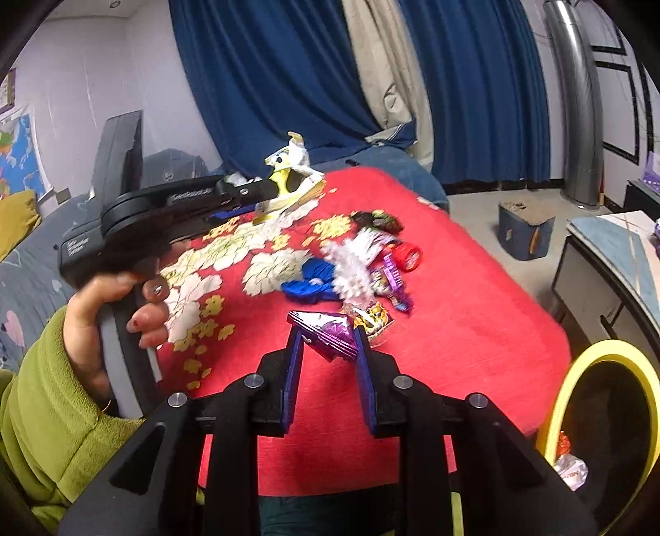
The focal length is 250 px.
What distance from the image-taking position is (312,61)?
125.8cm

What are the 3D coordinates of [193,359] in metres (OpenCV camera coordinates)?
(-0.152, 0.100, 0.244)

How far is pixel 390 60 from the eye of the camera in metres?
1.158

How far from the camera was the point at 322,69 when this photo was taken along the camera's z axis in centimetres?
127.6

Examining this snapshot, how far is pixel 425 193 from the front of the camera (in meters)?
0.904

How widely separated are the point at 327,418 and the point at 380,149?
1.417 m

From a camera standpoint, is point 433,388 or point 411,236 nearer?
point 433,388

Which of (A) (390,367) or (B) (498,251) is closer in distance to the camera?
(A) (390,367)

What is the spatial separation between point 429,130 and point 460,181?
48.2 cm

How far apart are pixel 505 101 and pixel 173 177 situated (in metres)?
2.475

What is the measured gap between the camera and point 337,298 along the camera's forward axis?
27.6cm

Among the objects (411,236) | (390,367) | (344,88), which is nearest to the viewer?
(390,367)

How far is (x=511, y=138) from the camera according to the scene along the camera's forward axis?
134.9 cm

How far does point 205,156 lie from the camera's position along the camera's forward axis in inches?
66.63

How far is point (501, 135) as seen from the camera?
1361 millimetres

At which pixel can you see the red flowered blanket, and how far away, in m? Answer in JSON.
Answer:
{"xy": [474, 322], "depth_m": 0.206}

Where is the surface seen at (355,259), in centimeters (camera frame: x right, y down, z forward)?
(2.4, -1.0, 21.6)

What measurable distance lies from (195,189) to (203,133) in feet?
6.482

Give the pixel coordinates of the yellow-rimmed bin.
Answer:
(565, 396)
